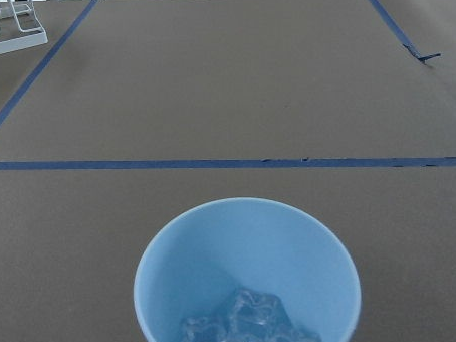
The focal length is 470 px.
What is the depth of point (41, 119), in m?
0.420
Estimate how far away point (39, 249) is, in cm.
28.9
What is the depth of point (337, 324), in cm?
17.6
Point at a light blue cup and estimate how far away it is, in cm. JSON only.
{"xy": [263, 245], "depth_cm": 19.9}
